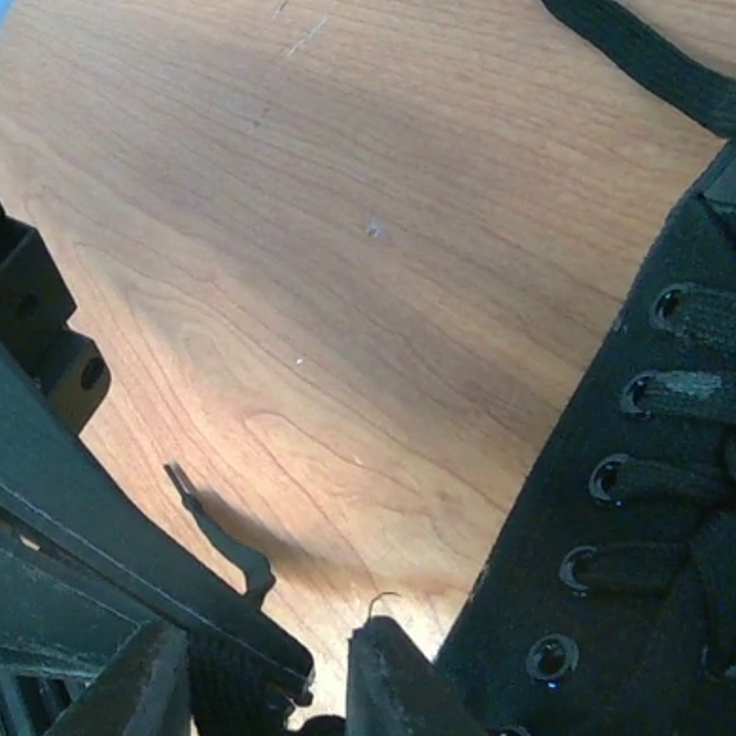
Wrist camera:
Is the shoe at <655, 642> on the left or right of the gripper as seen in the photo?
right
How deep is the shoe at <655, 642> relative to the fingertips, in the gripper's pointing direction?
roughly 0.010 meters
